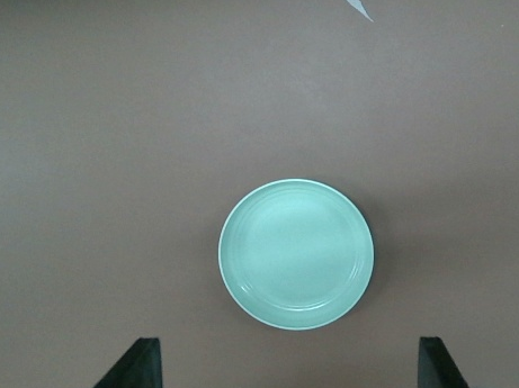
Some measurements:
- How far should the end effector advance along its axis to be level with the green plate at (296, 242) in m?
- The green plate at (296, 242) is 0.406 meters ahead.
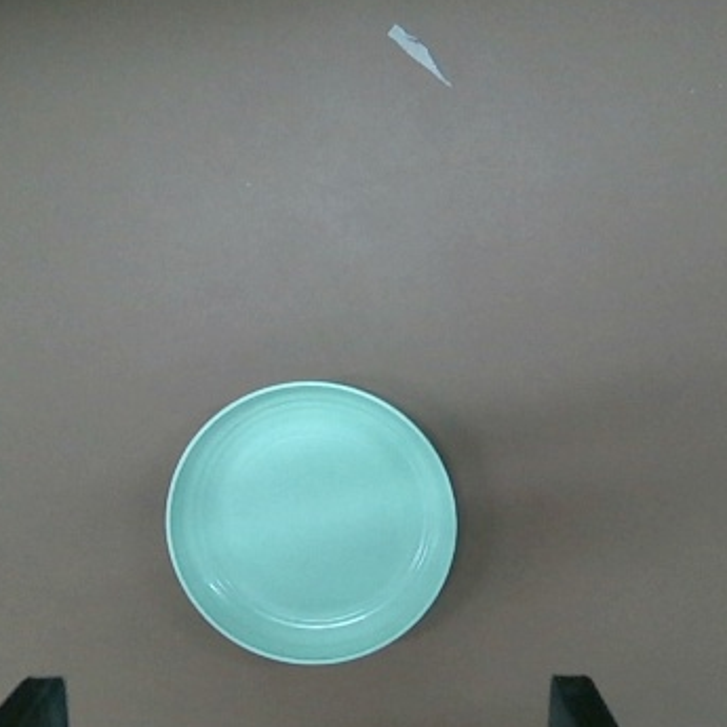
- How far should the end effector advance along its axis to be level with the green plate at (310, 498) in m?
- The green plate at (310, 498) is 0.407 meters ahead.
